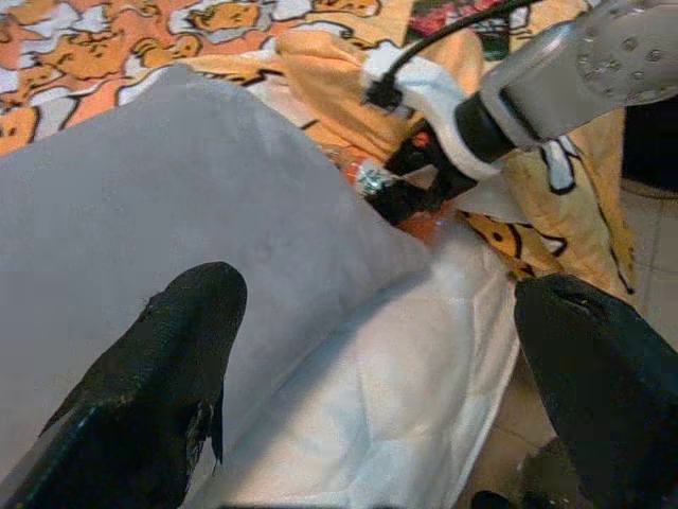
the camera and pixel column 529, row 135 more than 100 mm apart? yes
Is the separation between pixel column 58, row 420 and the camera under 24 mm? no
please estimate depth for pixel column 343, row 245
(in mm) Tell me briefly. It's roughly 268 mm from the lens.
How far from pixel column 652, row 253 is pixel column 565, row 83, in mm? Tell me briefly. It comes to 1019 mm.
